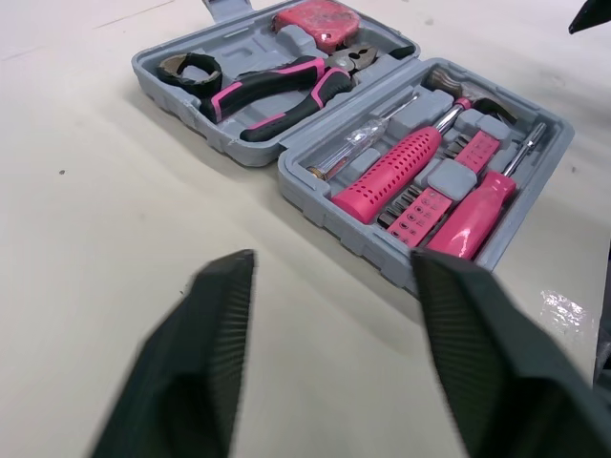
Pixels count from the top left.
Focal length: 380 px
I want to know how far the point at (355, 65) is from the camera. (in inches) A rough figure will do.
10 in
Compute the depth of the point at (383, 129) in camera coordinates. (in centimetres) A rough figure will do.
23 cm
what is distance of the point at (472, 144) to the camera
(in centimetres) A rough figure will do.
23 cm
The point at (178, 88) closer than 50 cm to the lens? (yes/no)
Yes
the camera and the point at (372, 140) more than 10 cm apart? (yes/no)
Yes
